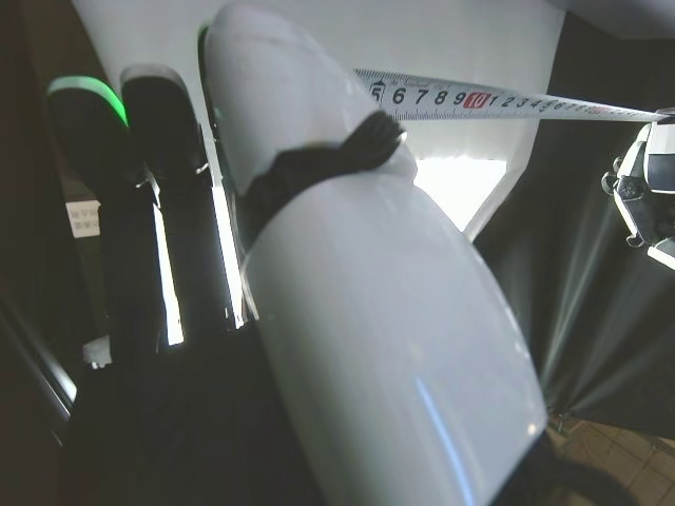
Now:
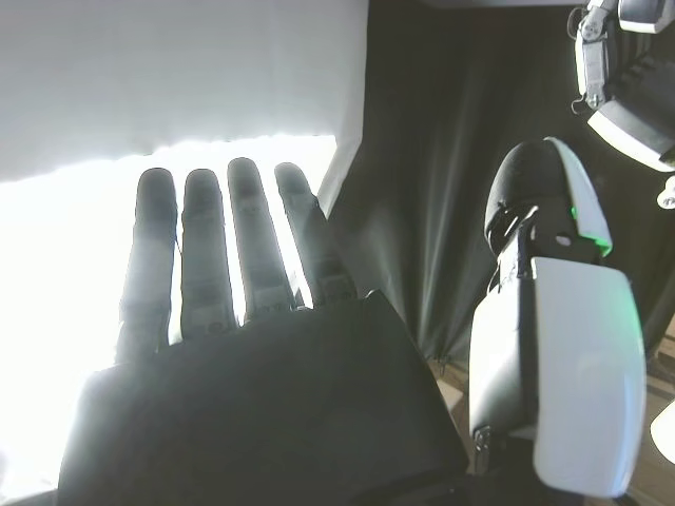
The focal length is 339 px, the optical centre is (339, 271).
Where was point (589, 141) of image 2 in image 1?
out of view
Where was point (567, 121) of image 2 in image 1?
out of view
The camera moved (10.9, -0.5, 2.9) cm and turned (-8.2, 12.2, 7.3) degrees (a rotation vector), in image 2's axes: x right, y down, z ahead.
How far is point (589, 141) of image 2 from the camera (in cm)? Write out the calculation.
In image 1: out of view, so can't triangulate
Depth ≈ 74.7 cm
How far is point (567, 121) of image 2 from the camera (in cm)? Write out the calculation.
In image 1: out of view, so can't triangulate
Depth ≈ 72.8 cm
